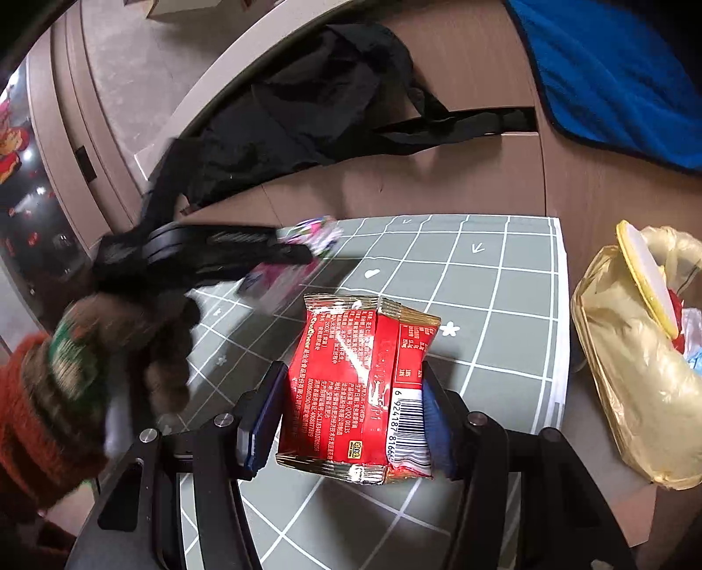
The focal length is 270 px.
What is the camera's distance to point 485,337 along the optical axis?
6.46 inches

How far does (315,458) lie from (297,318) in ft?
0.571

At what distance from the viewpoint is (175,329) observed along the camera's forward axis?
0.494 ft

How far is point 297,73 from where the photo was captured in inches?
9.72

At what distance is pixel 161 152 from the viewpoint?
18.79 inches

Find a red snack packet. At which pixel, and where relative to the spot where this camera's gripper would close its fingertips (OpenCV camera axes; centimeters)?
(358,386), offset (0.2, 0.0, -2.5)

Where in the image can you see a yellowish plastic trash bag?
(628,373)

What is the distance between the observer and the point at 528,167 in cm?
21.4

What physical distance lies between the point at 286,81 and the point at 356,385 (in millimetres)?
364

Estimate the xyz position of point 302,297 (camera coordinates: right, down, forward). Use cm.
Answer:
(-5.0, 0.1, 28.3)

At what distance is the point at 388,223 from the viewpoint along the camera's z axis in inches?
13.24

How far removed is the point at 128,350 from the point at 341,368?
0.132 m

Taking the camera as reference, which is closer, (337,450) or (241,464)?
(241,464)

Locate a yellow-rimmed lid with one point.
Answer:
(645, 276)

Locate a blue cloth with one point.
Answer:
(614, 75)

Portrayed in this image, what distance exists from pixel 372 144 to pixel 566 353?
279 mm

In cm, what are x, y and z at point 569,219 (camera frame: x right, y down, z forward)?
(24.6, -8.6, 21.8)

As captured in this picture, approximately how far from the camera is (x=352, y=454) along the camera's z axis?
0.300 feet

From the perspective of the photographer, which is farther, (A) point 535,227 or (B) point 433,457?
(A) point 535,227

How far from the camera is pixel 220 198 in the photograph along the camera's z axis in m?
0.540

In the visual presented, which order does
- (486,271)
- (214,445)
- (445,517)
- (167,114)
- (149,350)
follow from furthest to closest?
(167,114) → (486,271) → (149,350) → (445,517) → (214,445)
